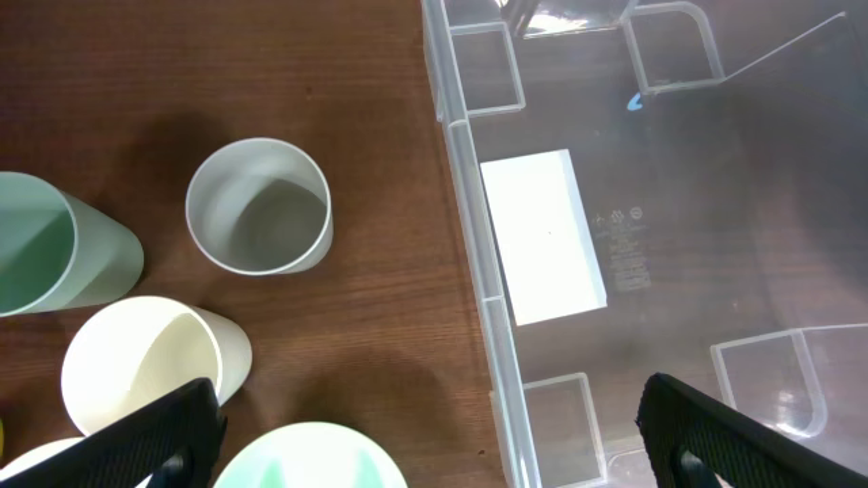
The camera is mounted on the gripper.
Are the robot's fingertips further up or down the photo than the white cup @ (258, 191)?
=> Down
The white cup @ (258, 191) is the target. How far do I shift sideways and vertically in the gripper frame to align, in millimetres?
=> Left by 120 millimetres and down by 27 millimetres
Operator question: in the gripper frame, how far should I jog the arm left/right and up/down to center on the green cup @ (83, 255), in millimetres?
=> Left by 188 millimetres and down by 36 millimetres
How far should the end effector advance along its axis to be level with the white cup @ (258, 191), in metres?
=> Approximately 0.21 metres
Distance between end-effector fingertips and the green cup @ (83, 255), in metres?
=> Approximately 0.23 metres
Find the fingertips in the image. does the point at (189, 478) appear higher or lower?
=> Lower
